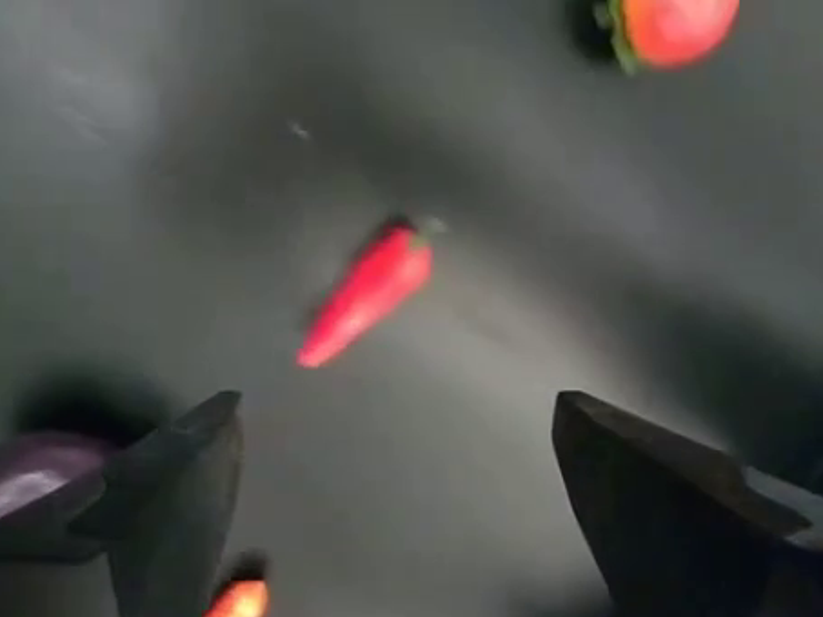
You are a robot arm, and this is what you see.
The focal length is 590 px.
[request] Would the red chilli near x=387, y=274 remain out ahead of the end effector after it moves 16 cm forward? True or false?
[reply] False.
